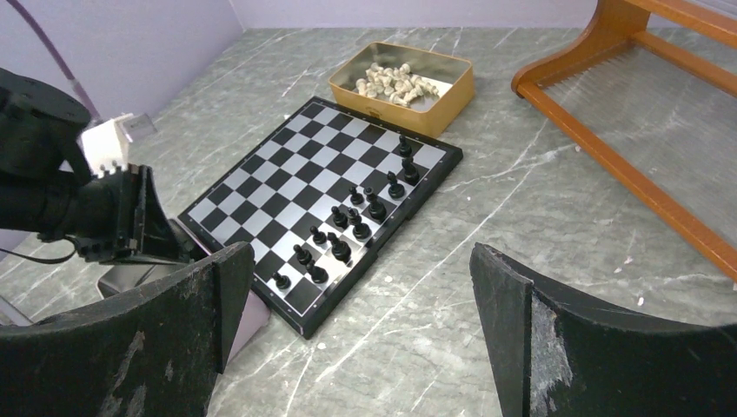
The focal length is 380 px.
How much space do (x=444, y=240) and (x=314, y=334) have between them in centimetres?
16.8

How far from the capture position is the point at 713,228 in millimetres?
337

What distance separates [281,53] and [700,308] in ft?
2.525

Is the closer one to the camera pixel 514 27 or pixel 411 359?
pixel 411 359

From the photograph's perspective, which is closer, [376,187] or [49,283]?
[376,187]

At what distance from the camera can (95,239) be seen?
1.196ft

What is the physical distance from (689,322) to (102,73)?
907mm

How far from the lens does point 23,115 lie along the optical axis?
0.282m

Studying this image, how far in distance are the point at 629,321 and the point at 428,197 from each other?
378mm

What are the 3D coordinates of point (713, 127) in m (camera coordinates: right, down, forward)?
(0.365, -0.086, 0.402)

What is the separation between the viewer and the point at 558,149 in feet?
1.447

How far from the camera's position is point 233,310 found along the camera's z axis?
13.0 centimetres

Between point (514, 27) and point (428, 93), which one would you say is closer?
point (428, 93)

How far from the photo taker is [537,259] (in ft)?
1.203

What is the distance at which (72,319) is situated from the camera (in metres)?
0.074

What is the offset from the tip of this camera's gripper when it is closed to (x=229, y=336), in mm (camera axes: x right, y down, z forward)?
(-43, 25, -23)

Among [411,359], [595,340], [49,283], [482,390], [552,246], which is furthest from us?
[49,283]

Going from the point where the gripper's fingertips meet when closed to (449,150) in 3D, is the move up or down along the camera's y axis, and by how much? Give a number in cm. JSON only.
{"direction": "up", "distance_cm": 8.7}

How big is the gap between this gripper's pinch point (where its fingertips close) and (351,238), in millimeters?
273

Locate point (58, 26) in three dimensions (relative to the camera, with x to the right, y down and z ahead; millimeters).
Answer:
(-521, -296, 613)

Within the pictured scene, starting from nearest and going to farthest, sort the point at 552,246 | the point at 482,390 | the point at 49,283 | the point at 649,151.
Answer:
the point at 482,390 → the point at 552,246 → the point at 649,151 → the point at 49,283

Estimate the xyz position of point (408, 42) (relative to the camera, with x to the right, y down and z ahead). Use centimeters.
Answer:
(5.9, -29.5, 67.3)

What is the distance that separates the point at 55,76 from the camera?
0.621m

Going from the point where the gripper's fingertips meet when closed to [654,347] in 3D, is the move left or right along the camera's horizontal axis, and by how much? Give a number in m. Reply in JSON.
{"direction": "right", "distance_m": 0.044}

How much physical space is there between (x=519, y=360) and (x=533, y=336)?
13 mm

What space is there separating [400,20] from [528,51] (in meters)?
0.260

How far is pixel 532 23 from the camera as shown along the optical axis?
1.974 ft
